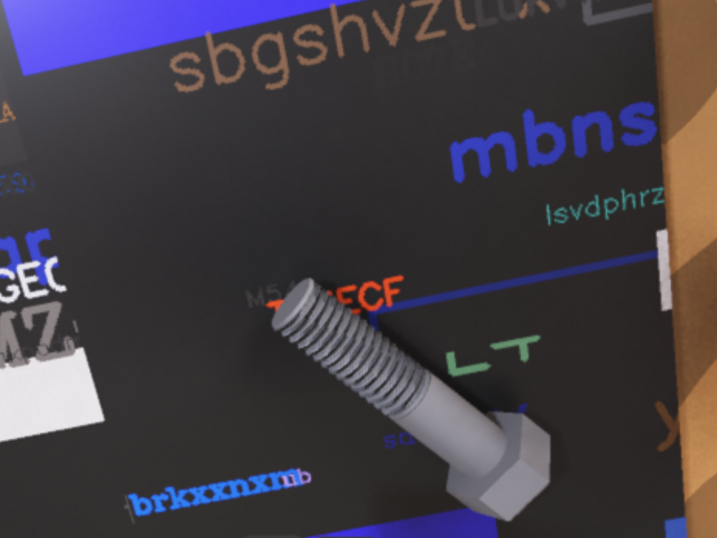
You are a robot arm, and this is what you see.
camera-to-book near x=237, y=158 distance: 0.139 m
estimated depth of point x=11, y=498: 0.152 m
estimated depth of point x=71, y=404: 0.148 m
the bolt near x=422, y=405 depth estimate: 0.142 m
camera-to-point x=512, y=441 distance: 0.148 m
